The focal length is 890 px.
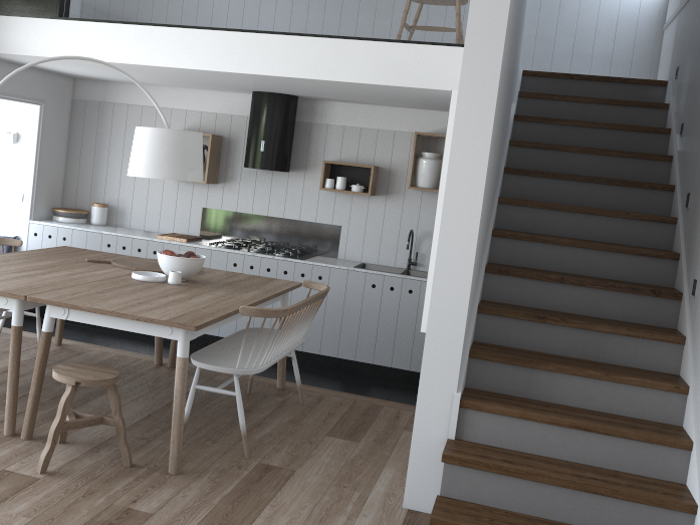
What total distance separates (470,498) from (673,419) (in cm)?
107

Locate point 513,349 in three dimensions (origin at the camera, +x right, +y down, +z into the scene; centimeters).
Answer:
(83, 44, 468)

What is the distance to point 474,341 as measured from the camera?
4.77 metres

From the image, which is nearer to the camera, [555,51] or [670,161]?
[670,161]

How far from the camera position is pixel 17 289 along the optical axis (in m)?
4.49

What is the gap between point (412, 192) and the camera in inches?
311

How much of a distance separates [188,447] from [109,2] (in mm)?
3483

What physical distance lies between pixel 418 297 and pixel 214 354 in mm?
2787

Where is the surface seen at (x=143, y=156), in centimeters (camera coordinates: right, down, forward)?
(-118, -61, 495)

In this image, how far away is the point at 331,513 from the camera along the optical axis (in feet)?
13.6

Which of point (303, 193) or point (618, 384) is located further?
point (303, 193)

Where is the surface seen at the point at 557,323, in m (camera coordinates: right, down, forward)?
(1.05, 0.31, 4.68)

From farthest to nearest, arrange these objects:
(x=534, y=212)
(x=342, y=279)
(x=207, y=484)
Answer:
1. (x=342, y=279)
2. (x=534, y=212)
3. (x=207, y=484)

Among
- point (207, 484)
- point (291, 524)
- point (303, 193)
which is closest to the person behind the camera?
point (291, 524)

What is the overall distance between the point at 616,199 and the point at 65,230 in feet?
15.8

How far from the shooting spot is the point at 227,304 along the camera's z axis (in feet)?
16.0

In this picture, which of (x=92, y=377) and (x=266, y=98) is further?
(x=266, y=98)

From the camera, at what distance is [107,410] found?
5150 millimetres

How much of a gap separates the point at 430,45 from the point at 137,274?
2.42 m

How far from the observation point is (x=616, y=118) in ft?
21.0

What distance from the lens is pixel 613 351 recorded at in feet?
15.3

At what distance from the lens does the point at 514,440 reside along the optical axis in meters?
4.24

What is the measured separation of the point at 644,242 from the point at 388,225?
2919 mm
